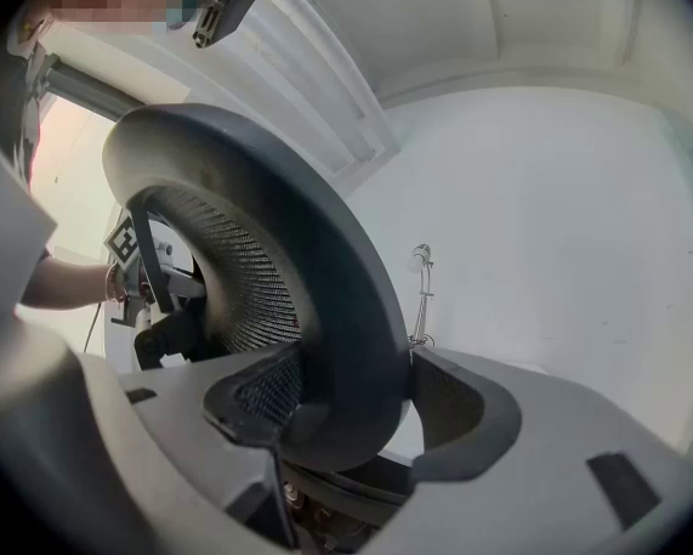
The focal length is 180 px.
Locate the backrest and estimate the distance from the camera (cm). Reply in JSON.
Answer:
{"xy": [324, 320], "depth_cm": 7.6}

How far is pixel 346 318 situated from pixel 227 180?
0.07 meters

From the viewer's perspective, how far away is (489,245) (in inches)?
25.40

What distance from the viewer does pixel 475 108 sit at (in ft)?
2.29

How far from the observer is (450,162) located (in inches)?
30.62

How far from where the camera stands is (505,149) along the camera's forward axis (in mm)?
602

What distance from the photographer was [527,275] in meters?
0.54

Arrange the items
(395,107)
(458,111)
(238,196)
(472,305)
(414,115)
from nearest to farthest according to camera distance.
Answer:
(238,196)
(472,305)
(458,111)
(414,115)
(395,107)

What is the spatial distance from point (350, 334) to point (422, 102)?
1.63 meters

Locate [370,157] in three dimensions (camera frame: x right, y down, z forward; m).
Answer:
(0.157, -0.828, 1.100)

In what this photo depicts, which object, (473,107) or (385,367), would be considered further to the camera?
(473,107)

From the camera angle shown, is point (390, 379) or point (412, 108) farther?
point (412, 108)

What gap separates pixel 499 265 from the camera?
0.61 meters

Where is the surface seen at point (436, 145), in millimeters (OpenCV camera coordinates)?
(516, -768, 833)

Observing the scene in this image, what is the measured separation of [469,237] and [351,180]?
86.4cm

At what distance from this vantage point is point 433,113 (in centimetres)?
86.0

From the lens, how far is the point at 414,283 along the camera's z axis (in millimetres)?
827

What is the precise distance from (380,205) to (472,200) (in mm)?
502
